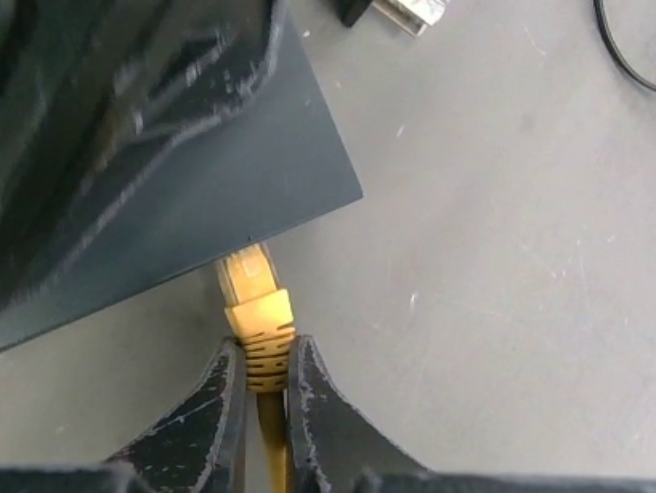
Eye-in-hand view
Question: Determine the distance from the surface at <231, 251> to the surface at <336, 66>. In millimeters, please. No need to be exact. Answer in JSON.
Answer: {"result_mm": 68}

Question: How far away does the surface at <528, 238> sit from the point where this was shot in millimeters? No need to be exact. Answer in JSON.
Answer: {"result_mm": 192}

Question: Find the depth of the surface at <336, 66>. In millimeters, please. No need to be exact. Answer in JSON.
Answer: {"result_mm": 173}

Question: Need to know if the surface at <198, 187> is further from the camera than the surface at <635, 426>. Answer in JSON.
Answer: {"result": false}

